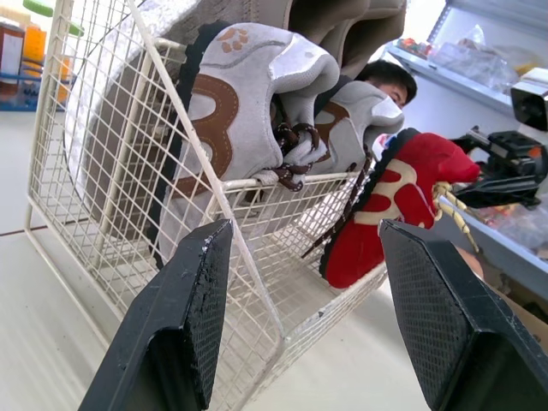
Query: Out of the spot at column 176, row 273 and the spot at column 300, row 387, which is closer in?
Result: the spot at column 176, row 273
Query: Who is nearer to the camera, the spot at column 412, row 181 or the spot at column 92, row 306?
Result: the spot at column 92, row 306
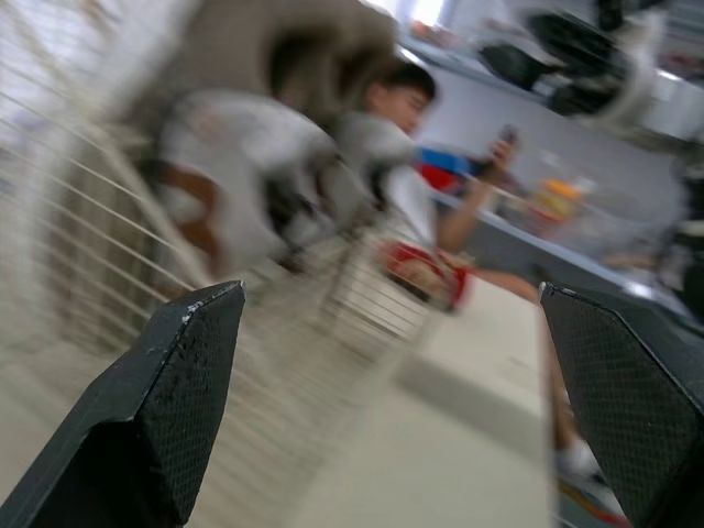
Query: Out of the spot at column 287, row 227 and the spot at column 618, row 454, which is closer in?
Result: the spot at column 618, row 454
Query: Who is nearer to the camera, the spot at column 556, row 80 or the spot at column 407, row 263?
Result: the spot at column 556, row 80
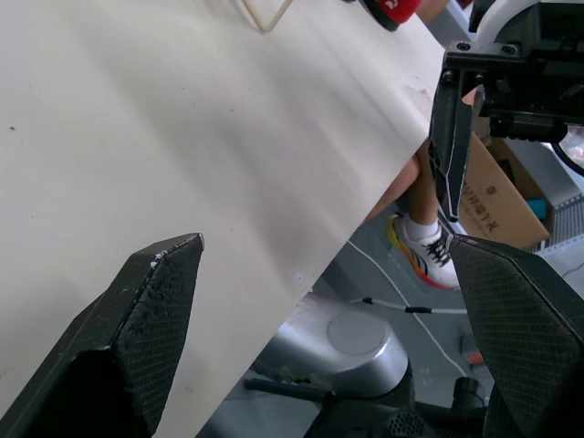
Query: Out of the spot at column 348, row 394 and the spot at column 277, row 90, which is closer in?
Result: the spot at column 277, row 90
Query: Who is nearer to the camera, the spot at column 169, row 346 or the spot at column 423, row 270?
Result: the spot at column 169, row 346
